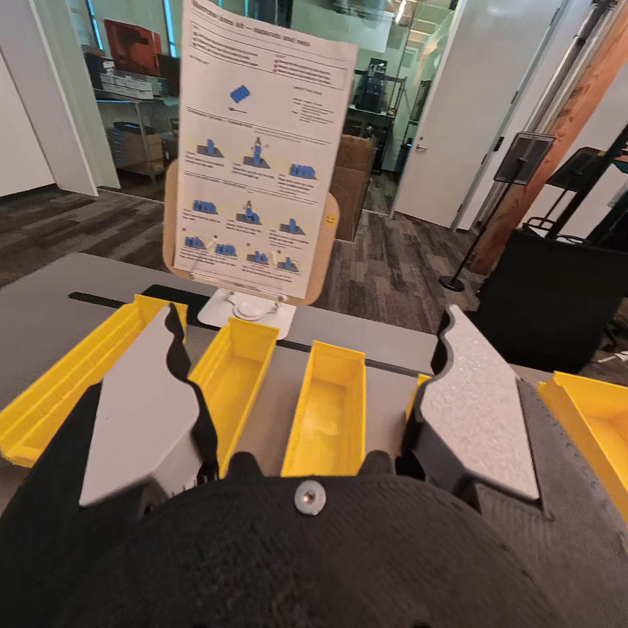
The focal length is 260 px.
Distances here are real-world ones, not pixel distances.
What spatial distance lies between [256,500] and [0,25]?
3.872m

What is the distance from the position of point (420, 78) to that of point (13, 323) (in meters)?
4.043

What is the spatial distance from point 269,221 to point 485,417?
509mm

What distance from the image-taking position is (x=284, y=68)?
0.444 meters

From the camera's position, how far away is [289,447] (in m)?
0.358

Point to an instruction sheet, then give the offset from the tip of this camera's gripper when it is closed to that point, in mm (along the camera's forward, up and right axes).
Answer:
(258, 170), offset (335, 253, -101)

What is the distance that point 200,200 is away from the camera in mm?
512

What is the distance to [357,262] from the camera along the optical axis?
2.613m

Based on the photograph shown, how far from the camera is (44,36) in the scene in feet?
6.808

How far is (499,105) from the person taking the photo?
3095 mm

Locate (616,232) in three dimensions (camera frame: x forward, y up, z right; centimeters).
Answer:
(201.3, 62.6, 231.0)

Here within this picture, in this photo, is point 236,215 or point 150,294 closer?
point 236,215

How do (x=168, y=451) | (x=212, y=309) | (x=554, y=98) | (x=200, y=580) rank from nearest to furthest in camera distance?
(x=200, y=580) < (x=168, y=451) < (x=212, y=309) < (x=554, y=98)

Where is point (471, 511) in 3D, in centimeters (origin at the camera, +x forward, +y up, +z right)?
(4.8, -3.6, 2.9)

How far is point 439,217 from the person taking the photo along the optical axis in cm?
397.0

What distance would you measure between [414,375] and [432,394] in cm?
61.2

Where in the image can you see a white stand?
(244, 314)

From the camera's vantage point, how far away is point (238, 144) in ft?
1.568

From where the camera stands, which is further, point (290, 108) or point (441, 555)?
point (290, 108)
